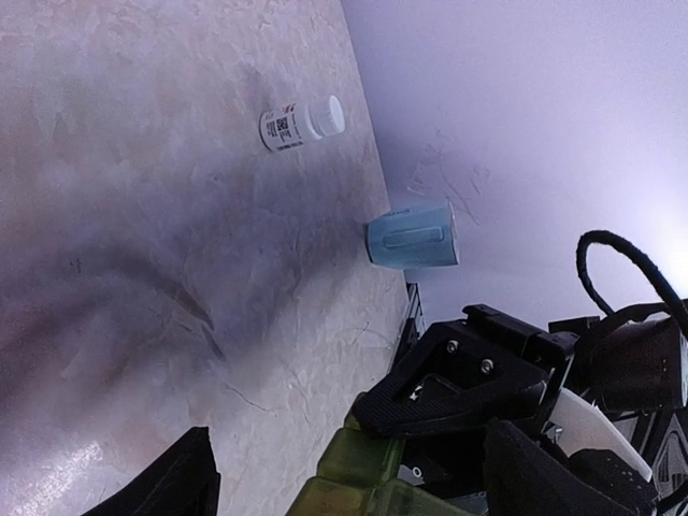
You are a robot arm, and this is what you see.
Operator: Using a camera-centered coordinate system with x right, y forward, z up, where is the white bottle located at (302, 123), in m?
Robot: (-0.031, 0.261, 0.097)
